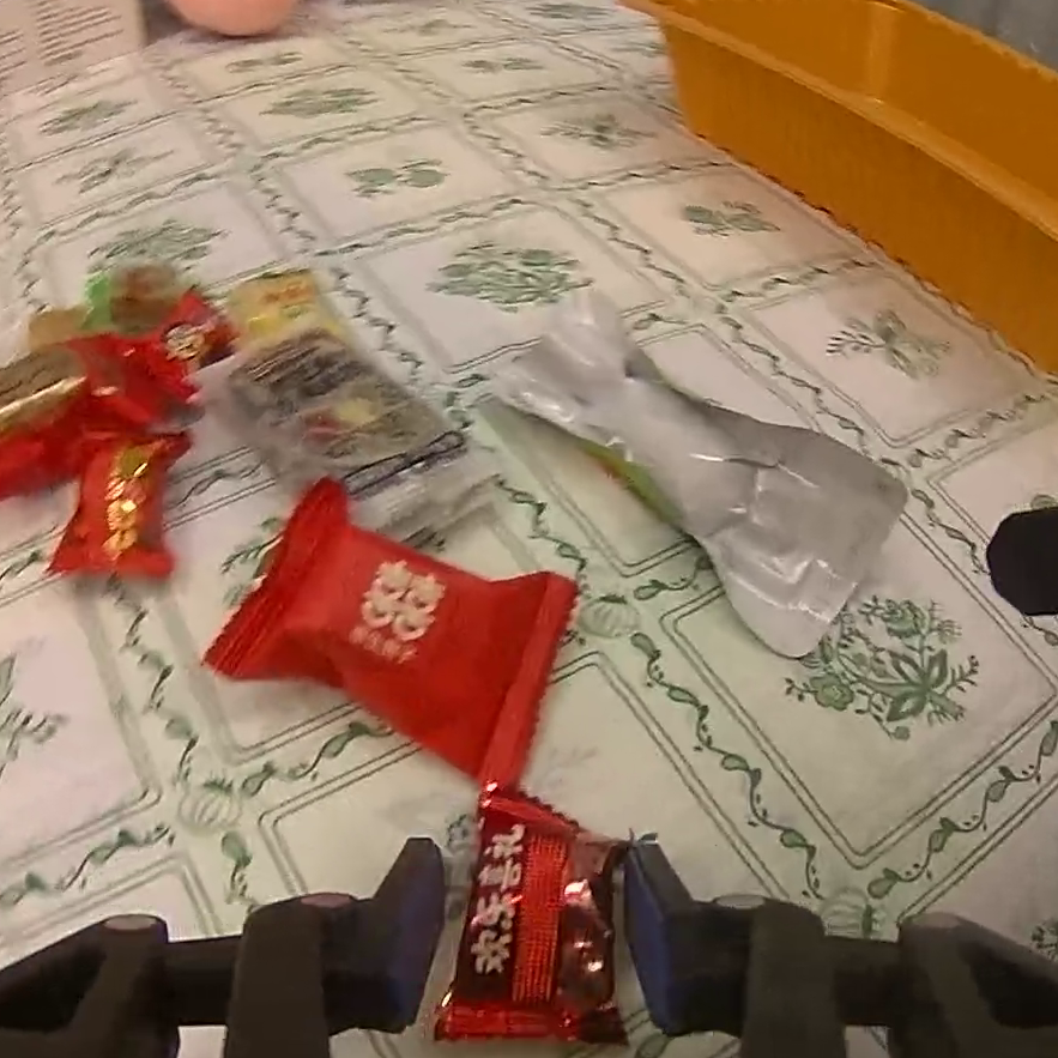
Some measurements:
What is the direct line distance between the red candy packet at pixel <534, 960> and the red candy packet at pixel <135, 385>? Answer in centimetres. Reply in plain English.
I get 18.1cm.
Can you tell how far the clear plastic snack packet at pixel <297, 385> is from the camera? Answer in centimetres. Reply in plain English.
The depth is 22.0cm.
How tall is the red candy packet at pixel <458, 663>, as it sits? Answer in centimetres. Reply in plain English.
I'd say 3.0cm.
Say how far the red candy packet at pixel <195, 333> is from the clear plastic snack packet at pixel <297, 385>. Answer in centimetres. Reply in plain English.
Roughly 4.9cm in a straight line.
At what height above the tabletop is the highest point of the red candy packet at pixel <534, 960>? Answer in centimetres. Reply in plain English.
It reaches 2.0cm.
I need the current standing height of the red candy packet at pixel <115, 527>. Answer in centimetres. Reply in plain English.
It's 1.8cm tall.
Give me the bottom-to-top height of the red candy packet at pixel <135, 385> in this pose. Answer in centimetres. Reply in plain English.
It stands 2.5cm high.
